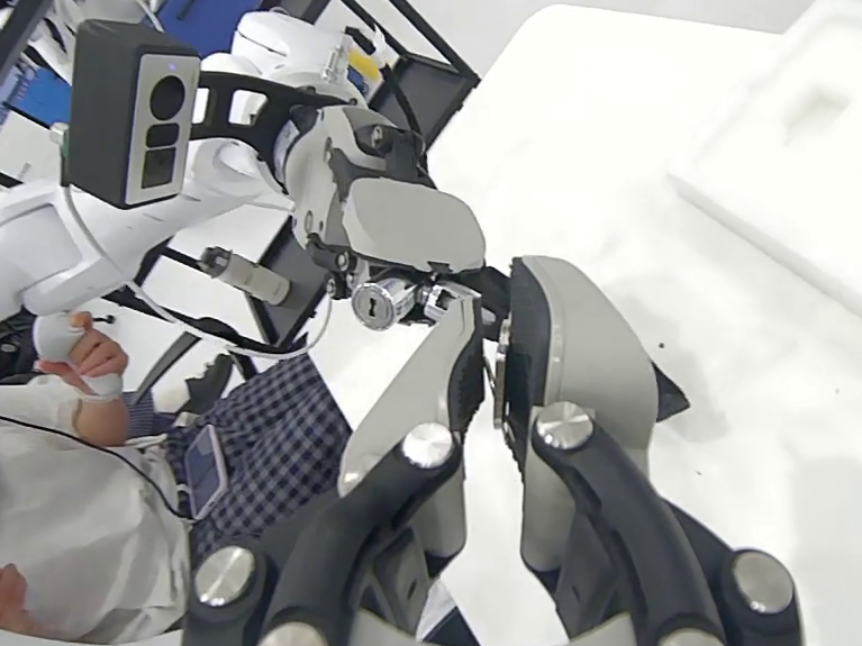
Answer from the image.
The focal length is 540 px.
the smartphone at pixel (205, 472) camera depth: 84.8 centimeters.
